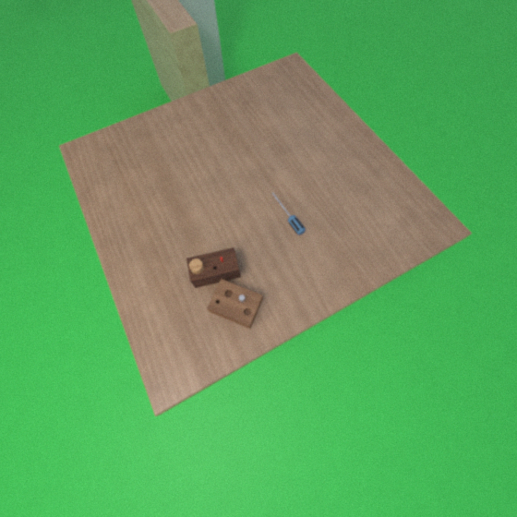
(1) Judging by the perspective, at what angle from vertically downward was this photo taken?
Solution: about 24°
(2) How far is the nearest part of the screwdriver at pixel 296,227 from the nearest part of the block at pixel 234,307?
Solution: about 16 cm
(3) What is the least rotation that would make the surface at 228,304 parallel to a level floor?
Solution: about 0°
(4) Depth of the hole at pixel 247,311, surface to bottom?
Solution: about 1 cm
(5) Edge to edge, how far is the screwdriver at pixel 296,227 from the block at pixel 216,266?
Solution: about 14 cm
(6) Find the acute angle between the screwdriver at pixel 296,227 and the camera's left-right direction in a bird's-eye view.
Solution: about 59°
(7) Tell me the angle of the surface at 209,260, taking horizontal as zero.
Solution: about 0°
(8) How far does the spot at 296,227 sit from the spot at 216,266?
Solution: about 20 cm
